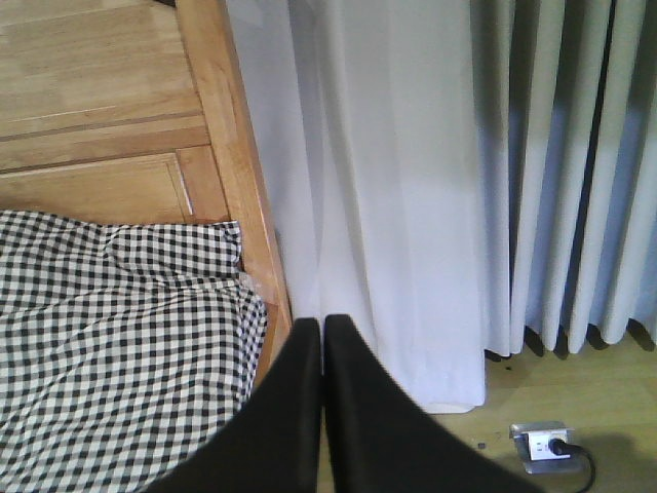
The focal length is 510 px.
Which is closer to where the photo was taken from, the spot at 441,192 or the spot at 534,292? Reply in plain English.
the spot at 441,192
The spot at 612,265 and the spot at 373,428: which one is nearer to the camera? Reply in plain English.
The spot at 373,428 is in front.
Does the spot at 244,128 fall at a range of less than 60 centimetres from the camera?
no
How far is the spot at 340,235 from where the picture was taken? Roughly is fine. Reply in plain English.
Its depth is about 102 centimetres.
Camera distance of the spot at 572,197? Roughly is fine. Reply in plain English.
Looks like 109 centimetres.
Measure how far the spot at 441,192 and the spot at 373,428 are from each other. Roughly is fine. Reply in plain English.
Approximately 94 centimetres.
